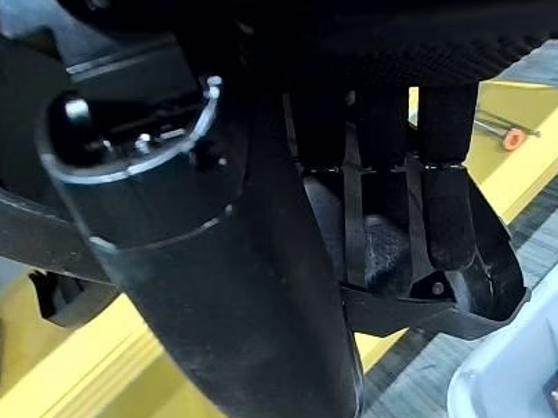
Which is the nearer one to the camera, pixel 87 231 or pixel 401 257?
pixel 87 231

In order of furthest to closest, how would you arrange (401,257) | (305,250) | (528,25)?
(401,257)
(305,250)
(528,25)

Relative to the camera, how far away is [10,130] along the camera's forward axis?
11.9 centimetres

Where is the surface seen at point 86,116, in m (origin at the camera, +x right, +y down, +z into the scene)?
(-0.025, -0.012, 0.061)

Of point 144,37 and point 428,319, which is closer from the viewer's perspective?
point 144,37

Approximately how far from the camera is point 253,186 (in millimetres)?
64

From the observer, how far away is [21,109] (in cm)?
12.0

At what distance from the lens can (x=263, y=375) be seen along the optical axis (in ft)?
0.260

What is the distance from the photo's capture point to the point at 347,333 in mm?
86

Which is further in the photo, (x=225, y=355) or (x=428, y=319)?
(x=428, y=319)

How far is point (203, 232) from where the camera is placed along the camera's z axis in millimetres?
63

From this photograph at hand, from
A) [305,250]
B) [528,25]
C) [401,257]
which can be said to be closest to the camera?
[528,25]

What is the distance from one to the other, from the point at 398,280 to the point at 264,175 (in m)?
0.049

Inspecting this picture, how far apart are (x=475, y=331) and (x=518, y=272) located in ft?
0.080

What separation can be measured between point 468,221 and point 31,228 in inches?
3.90

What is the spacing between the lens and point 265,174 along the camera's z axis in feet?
0.217

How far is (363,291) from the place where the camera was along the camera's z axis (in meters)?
0.094

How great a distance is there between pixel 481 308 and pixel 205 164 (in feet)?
0.322

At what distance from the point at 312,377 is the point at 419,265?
0.038 m

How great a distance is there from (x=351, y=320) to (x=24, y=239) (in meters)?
0.074

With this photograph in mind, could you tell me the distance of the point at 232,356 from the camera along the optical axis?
76mm

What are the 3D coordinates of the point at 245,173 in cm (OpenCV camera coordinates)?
(-0.5, -0.5, 6.2)

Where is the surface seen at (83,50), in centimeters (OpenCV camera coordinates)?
(-2.3, -1.9, 5.7)
